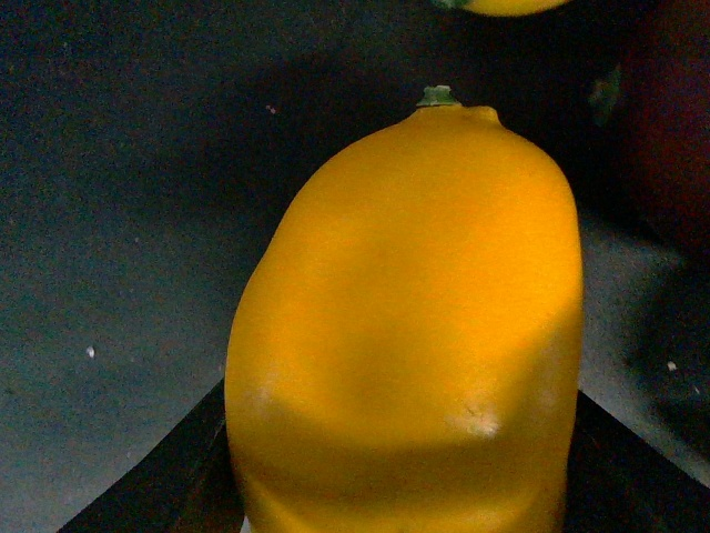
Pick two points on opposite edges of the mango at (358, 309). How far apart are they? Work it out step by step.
Physical span: about 5.6 cm
Opposite edges: (237, 309), (582, 309)
Span in the image = 582 - 237 = 345 px
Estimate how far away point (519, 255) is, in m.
0.065
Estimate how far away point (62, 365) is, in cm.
13.1
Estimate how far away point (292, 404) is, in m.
0.065
